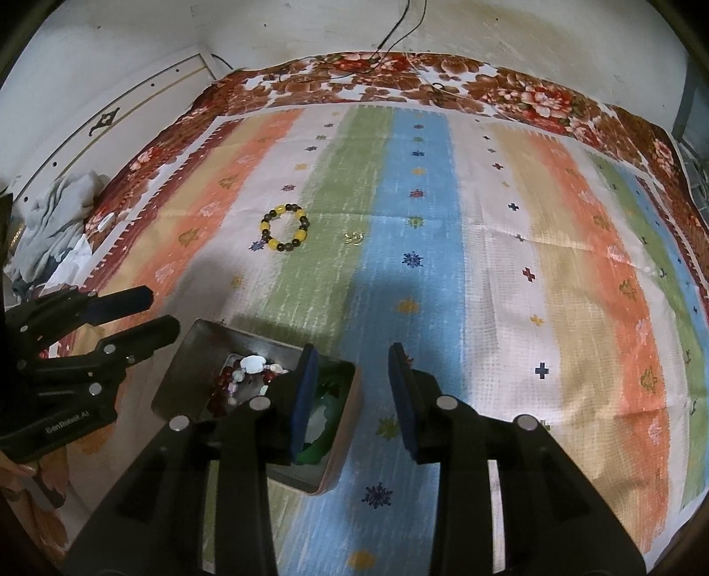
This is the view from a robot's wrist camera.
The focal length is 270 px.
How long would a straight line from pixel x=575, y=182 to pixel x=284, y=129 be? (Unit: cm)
~62.4 centimetres.
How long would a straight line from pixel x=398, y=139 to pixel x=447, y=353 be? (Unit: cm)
~40.0 centimetres.
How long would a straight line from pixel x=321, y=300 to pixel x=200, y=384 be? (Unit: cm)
~14.6 centimetres.
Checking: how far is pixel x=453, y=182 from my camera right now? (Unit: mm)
~367 millimetres.
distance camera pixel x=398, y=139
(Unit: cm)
~45.1 centimetres.
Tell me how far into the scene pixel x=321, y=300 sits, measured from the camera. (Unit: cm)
~27.7 centimetres.
